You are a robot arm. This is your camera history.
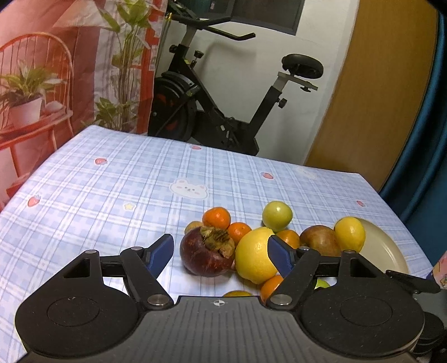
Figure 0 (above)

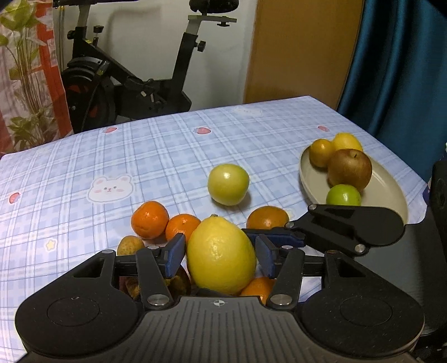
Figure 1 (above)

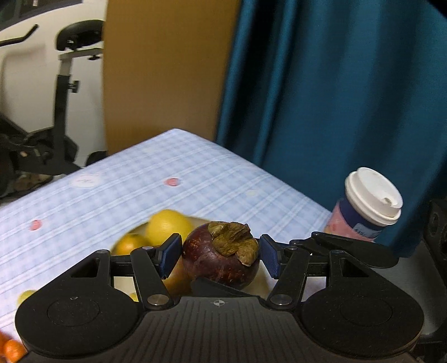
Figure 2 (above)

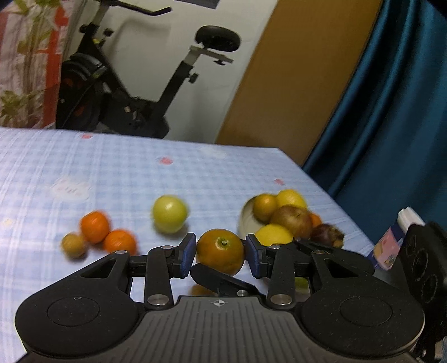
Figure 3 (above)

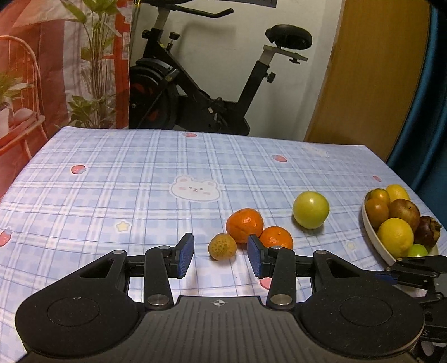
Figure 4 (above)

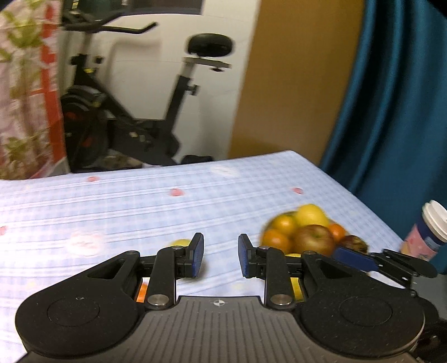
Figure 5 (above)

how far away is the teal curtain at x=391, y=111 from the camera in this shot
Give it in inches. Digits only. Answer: 16.0
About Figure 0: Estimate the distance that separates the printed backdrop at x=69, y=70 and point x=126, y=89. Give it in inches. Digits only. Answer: 13.0
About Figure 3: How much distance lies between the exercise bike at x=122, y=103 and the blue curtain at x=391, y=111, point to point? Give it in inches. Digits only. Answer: 42.1
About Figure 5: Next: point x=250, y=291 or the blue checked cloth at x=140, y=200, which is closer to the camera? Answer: point x=250, y=291
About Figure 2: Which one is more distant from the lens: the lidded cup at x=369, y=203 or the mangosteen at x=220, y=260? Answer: lidded cup
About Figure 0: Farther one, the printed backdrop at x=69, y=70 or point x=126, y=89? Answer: point x=126, y=89
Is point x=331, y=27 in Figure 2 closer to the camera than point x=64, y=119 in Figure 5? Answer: yes
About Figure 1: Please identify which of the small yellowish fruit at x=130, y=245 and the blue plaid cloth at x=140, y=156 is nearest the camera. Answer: small yellowish fruit
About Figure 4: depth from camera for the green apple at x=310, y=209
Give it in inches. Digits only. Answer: 8.8
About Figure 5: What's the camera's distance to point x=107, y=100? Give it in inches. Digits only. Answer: 33.5
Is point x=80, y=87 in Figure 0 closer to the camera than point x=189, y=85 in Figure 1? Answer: yes
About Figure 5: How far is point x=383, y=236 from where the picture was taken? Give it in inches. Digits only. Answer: 13.3
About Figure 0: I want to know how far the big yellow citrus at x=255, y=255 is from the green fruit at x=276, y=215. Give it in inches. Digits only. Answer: 3.7
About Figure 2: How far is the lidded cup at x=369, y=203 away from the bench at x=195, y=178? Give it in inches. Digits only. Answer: 10.8
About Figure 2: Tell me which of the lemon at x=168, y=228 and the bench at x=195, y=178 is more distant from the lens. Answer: bench
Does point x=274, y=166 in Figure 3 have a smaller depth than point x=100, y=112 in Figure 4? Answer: yes
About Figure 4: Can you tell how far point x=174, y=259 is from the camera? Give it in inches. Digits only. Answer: 3.6
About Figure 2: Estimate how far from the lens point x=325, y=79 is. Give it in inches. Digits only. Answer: 13.2
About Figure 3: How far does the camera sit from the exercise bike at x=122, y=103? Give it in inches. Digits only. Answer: 33.7
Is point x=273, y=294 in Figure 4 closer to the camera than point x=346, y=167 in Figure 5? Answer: yes
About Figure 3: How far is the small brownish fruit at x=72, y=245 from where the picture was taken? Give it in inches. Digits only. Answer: 6.3
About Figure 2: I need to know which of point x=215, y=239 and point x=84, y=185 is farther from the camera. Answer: point x=84, y=185
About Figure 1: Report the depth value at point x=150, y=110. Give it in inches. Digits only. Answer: 36.1
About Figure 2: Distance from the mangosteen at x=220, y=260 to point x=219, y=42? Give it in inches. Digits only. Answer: 20.7
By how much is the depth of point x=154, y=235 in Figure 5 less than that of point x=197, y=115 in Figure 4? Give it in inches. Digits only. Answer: 28.6
